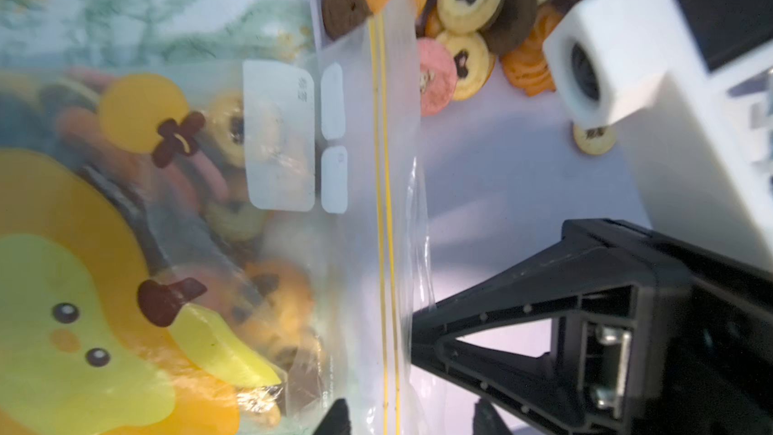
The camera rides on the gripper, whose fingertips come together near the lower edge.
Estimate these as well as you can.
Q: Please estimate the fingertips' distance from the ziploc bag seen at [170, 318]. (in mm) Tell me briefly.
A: About 100 millimeters straight-line.
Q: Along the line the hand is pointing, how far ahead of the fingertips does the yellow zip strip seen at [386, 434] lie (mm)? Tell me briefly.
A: 18 millimeters or so.
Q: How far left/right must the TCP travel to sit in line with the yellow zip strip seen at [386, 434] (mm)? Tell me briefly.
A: Should be 8 millimeters left.
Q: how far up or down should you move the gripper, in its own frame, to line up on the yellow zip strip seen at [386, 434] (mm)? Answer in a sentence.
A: Move the gripper 37 millimeters down.
